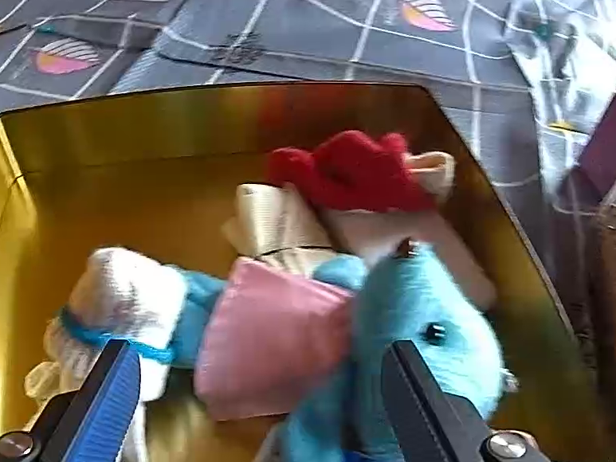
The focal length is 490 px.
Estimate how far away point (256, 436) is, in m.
0.20
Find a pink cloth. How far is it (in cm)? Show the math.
Location: (276, 334)
Edge pixels: (251, 416), (297, 276)
Size in pixels = √((297 - 251)² + (416 - 276)²) = 147 px
Physical size ≈ 5.7 cm
Distance from the camera = focal length · physical size / size in pixels = 490 · 5.7 / 147 = 19.0 cm
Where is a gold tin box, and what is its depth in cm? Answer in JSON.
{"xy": [143, 173], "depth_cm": 30.4}
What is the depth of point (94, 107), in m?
0.28
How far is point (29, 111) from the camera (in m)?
0.27
